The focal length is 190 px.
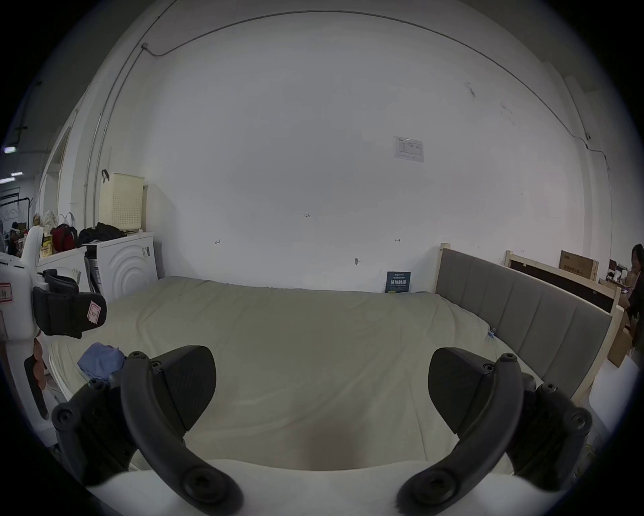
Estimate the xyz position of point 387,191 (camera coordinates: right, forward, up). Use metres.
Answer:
(0.425, 1.147, 0.436)

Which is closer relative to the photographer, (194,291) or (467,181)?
(194,291)

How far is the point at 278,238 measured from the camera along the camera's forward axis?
3.995 feet

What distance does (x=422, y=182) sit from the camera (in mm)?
1122

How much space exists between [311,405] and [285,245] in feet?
3.206

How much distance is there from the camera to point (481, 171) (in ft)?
3.476

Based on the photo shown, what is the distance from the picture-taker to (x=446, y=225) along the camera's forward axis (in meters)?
1.164

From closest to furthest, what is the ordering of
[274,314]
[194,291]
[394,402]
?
[394,402] < [274,314] < [194,291]

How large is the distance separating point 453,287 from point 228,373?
116.7cm

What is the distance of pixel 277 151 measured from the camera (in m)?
1.115

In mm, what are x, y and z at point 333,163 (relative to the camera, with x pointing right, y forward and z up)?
(72, 1124, 609)

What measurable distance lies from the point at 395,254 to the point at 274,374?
104.0cm

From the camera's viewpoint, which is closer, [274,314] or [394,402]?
[394,402]

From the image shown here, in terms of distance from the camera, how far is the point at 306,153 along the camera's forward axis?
3.658 feet

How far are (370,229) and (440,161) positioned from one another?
751mm

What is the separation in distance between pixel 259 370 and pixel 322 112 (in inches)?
57.22

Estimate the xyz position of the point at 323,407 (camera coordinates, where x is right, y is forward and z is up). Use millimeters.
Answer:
(3, 376, -365)

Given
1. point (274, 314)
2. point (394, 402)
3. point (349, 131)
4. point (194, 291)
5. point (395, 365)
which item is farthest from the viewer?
point (349, 131)

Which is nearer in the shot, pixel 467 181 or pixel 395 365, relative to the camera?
pixel 395 365

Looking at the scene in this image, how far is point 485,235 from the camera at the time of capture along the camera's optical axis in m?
1.157

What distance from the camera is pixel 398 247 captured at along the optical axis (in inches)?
47.67

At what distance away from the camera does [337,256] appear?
123.3cm

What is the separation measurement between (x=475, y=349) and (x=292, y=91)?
5.916 feet
